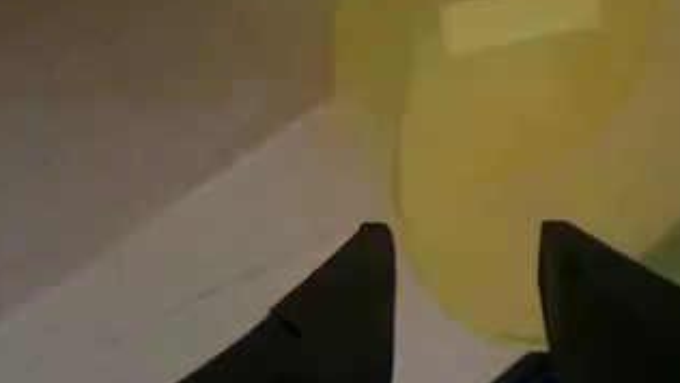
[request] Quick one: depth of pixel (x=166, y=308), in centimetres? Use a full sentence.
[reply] The camera sees pixel (x=166, y=308) at a depth of 15.3 centimetres.
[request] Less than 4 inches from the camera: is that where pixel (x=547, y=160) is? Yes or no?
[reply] no
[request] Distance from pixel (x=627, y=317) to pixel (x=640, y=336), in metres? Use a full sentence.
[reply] The distance of pixel (x=640, y=336) from pixel (x=627, y=317) is about 0.003 metres.
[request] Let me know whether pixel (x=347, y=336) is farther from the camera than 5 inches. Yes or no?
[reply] no
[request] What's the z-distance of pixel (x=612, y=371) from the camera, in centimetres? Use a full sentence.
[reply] Along the camera's viewing axis, pixel (x=612, y=371) is 7.7 centimetres out.
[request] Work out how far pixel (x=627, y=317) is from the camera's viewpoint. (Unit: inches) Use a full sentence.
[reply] From the viewpoint of this photo, pixel (x=627, y=317) is 2.8 inches away.
